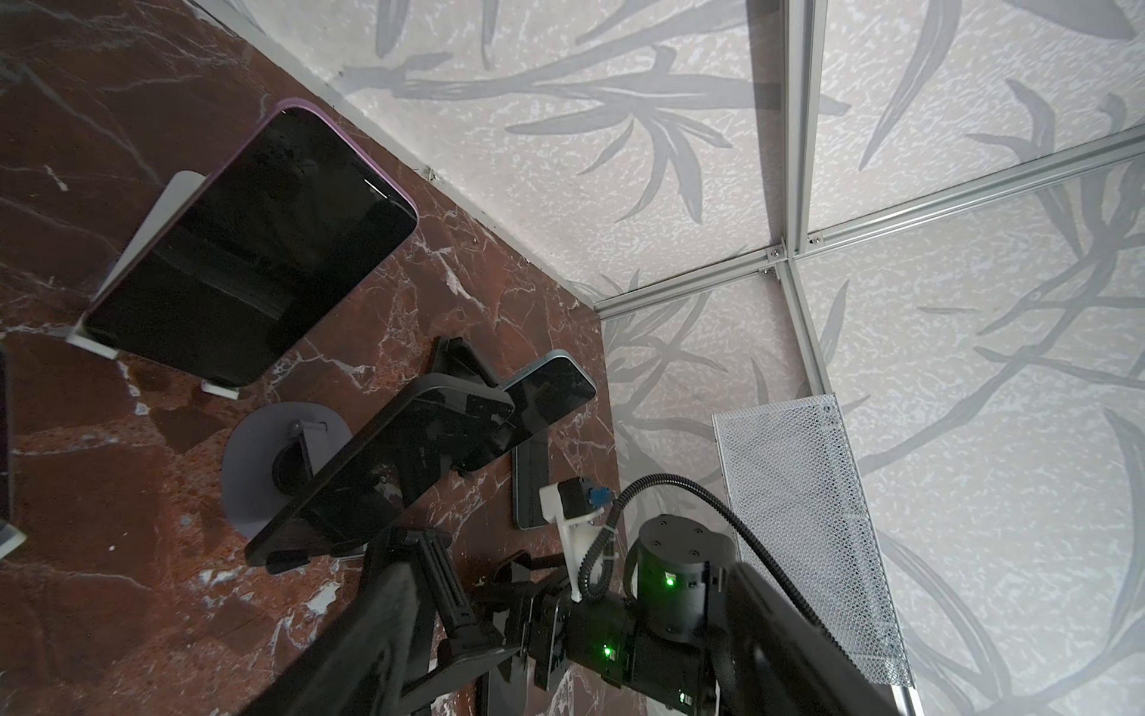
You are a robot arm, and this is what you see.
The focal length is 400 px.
In pixel coordinates where y counts downward from the top row, which of the purple phone at pixel column 291, row 222 or the black phone at pixel column 550, row 386 has the smaller y value? Format: JSON
Answer: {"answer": "the purple phone"}
On a mirror-reversed display of this view, which side of the purple phone at pixel column 291, row 222 would the black phone at pixel column 550, row 386 show up on, left or right? Format: JSON
Answer: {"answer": "left"}
To spot the white stand at pixel column 185, row 177 near the end of an edge-to-edge sweep of the photo, should the sweep begin at the right or left edge? Format: JSON
Answer: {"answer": "right"}
If a divider were set up midway between the purple phone at pixel column 291, row 222 and the black phone at pixel column 550, row 386, which compartment would the black phone at pixel column 550, row 386 end up in, from the camera's view: left or right? Format: JSON
Answer: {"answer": "right"}
Trimming the picture strip by strip from its top, does the black phone at pixel column 550, row 386 survive longer than the purple phone at pixel column 291, row 222? Format: JSON
Answer: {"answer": "yes"}
